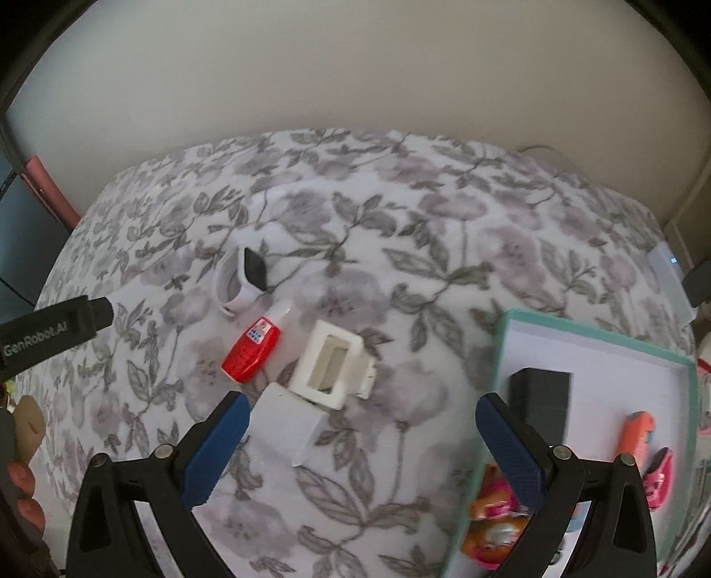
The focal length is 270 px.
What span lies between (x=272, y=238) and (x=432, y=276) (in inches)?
6.08

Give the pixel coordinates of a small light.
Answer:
[674, 260]

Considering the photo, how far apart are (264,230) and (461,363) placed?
0.709 ft

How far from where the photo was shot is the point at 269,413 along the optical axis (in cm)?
16.1

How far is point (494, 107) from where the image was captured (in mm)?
274

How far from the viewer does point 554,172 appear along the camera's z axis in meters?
0.28

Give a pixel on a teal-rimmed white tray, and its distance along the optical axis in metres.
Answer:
(502, 355), 0.158 metres

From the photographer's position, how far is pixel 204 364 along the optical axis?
20.6 cm

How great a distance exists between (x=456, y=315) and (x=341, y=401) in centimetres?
10.7

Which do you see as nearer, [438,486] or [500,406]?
[500,406]

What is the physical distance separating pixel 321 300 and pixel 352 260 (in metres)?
0.04

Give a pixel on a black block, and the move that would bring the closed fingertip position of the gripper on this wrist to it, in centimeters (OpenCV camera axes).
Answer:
(540, 403), offset (11.4, 2.1, 1.2)

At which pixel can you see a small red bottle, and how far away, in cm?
(252, 351), 18.9 cm

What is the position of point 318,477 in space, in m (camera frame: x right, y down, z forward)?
(-0.029, 0.113, 0.164)

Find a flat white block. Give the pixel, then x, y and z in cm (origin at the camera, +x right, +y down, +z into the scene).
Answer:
(286, 425), at (-4.6, 7.0, 15.7)

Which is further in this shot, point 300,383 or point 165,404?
point 165,404

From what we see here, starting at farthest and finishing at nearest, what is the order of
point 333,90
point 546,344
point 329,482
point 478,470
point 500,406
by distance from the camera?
point 333,90, point 546,344, point 329,482, point 478,470, point 500,406

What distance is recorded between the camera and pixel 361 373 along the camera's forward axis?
16.8cm

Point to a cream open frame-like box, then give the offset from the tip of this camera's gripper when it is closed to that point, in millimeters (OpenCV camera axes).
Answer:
[332, 365], offset (-19, -3, 47)

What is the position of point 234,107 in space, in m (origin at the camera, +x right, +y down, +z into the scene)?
(-0.225, -0.368, 0.348)

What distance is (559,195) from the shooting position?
0.842ft

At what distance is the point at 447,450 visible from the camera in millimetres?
164

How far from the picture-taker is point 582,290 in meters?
0.20
